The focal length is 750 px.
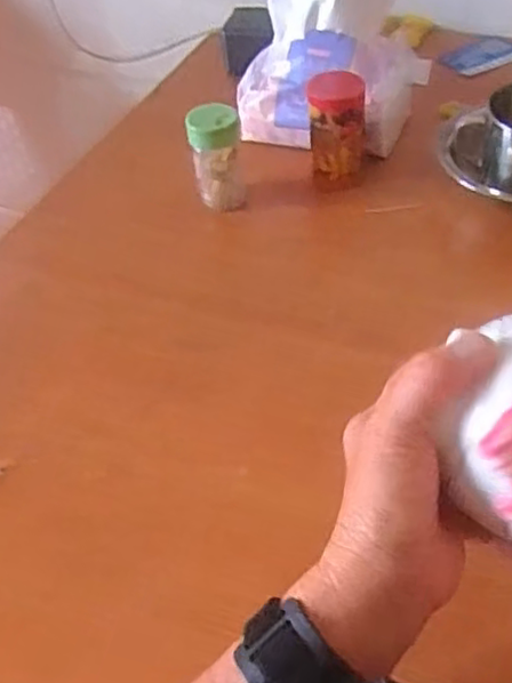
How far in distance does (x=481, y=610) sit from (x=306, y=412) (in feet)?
0.568

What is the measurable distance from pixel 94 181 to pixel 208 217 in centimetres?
12.5

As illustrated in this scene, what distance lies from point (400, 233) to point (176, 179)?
0.691 ft

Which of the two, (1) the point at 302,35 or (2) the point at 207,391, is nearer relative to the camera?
(2) the point at 207,391

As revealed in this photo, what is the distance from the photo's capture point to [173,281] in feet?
1.954

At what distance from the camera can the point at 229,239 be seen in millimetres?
627

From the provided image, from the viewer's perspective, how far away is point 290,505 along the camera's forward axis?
0.463 metres

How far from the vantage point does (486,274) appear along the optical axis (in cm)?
60.3

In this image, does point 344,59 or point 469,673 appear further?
point 344,59

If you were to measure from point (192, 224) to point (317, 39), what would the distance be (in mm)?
202

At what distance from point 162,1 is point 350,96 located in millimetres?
1235

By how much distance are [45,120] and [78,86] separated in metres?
0.109

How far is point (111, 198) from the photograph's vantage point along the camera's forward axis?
2.220ft

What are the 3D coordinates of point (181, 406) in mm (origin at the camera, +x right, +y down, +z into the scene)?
(-50, 43, 504)

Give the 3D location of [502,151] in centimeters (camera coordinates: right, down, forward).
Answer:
(20.3, -15.6, 60.9)

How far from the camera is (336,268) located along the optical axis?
1.953 feet

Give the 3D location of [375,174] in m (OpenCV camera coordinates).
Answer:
(0.108, -0.151, 0.673)

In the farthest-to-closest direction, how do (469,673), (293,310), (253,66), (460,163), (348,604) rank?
(253,66)
(460,163)
(293,310)
(469,673)
(348,604)

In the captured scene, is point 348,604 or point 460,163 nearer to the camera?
point 348,604

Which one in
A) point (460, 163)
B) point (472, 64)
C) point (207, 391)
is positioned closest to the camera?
point (207, 391)

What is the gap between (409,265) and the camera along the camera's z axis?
1.985ft

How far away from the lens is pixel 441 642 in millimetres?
381

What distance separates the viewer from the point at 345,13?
2.148 ft
